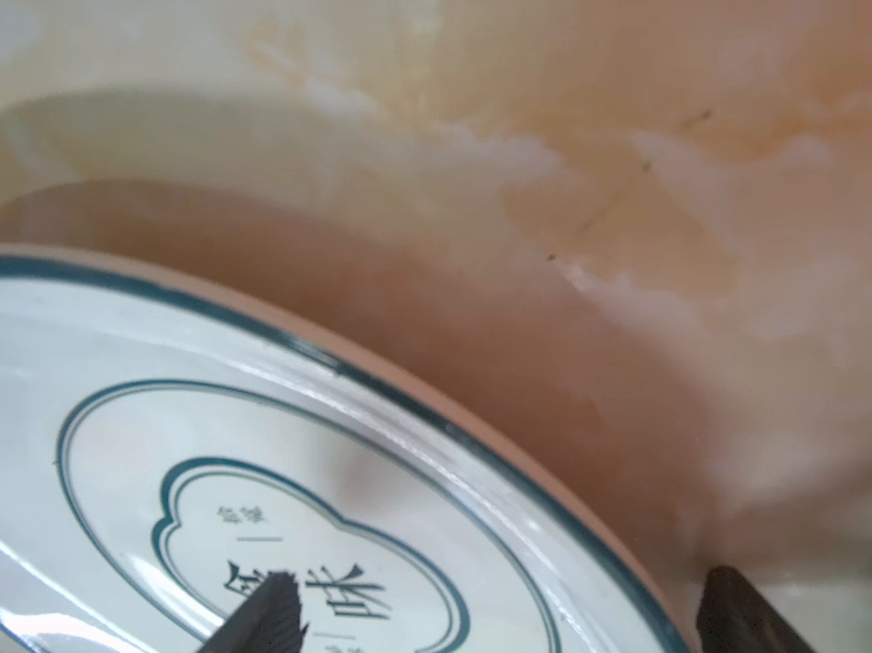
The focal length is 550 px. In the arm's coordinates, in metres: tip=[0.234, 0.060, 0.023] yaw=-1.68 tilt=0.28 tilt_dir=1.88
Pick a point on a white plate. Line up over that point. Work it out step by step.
White plate: at (107, 436)
Spot straight below the gripper: (499, 571)
Offset right in the image ≈ -0.079 m
Offset up in the image ≈ 0.012 m
Image right, in the arm's axes = (cos(yaw), sin(yaw)) = (cos(-1.68), sin(-1.68)) = (-0.109, -0.994)
Image up, in the arm's axes = (-sin(yaw), cos(yaw)) = (0.994, -0.109)
Move = offset right · image right + offset up · image up = -0.079 · (-0.109, -0.994) + 0.012 · (0.994, -0.109) = (0.021, 0.077) m
New position = tip + move = (0.234, 0.060) + (0.021, 0.077) = (0.255, 0.137) m
Distance to move = √(0.021² + 0.077²) = 0.080 m
Lined up to begin with (within 0.02 m)? 0.080 ≥ 0.02, so no
